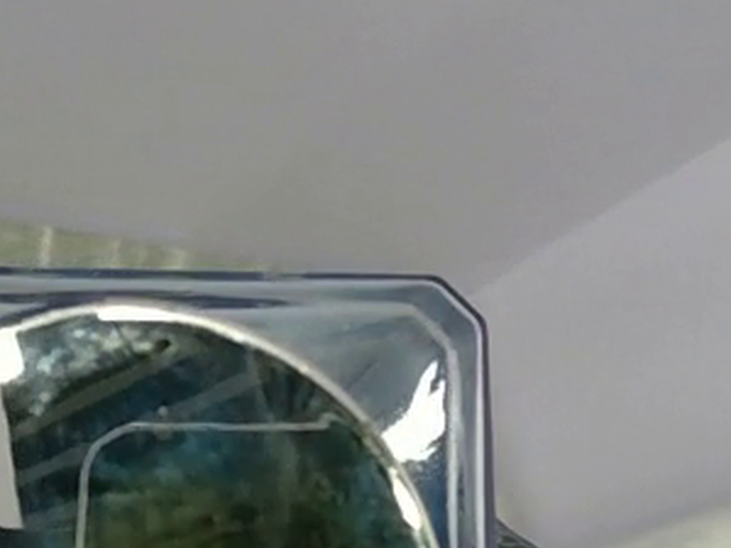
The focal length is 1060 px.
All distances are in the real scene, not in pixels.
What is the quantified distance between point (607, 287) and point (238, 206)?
11.36 inches

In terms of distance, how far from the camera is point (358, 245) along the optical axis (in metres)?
0.72

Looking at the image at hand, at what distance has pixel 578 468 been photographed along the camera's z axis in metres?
0.77

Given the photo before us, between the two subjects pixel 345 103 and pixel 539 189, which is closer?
pixel 345 103

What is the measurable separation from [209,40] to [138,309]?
1.358 feet

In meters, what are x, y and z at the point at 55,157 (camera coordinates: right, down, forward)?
(-0.159, -0.060, 0.528)

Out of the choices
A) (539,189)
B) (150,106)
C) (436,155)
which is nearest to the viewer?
(150,106)

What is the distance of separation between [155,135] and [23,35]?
0.350 feet

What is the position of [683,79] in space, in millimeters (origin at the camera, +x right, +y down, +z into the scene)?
(182, -112, 656)

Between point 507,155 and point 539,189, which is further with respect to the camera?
point 539,189

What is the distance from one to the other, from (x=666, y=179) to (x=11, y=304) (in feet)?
2.28

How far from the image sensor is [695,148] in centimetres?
73.6

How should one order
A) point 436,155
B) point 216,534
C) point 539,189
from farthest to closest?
1. point 539,189
2. point 436,155
3. point 216,534

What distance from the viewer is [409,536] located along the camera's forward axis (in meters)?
0.09

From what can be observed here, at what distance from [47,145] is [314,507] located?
18.20 inches

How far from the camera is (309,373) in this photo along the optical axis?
97mm

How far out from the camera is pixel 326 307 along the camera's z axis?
0.352 feet

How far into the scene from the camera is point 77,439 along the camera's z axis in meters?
0.09

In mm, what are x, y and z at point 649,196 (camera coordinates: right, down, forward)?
(191, -51, 762)

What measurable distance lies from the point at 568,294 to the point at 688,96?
0.17 meters

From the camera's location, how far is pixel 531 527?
2.583ft

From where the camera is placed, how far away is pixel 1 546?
85mm

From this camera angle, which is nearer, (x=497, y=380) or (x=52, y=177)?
(x=52, y=177)
